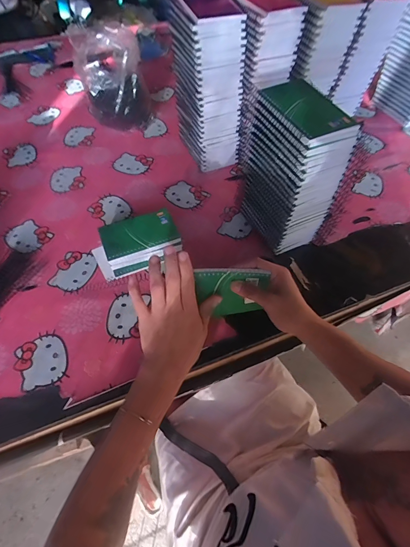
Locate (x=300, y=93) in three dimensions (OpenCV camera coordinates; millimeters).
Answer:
(141, -267, 461)

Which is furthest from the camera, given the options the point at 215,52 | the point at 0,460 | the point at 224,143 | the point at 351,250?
the point at 224,143

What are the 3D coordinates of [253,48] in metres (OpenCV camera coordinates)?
(0.084, -0.391, 0.541)

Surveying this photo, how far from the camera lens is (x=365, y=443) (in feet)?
0.85

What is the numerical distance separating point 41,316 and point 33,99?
691 mm

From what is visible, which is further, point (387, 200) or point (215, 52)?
point (387, 200)

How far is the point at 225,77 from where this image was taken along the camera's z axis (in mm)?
560

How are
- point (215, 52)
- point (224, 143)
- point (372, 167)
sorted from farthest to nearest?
1. point (372, 167)
2. point (224, 143)
3. point (215, 52)

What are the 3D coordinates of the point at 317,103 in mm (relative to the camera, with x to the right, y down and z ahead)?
(162, -244, 448)

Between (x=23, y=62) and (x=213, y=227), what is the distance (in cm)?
88.3

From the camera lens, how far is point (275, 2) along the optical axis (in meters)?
0.59

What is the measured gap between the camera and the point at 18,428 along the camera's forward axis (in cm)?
42.1

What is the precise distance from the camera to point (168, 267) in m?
0.41

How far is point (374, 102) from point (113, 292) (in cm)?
87.8

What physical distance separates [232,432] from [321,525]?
1.313 ft

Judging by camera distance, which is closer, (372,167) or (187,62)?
(187,62)

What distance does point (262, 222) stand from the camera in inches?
22.87

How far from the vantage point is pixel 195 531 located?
0.46 metres

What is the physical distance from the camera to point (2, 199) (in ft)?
2.16

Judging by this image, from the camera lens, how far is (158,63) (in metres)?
0.97

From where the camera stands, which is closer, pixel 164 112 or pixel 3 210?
pixel 3 210

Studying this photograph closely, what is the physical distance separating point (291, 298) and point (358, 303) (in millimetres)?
186
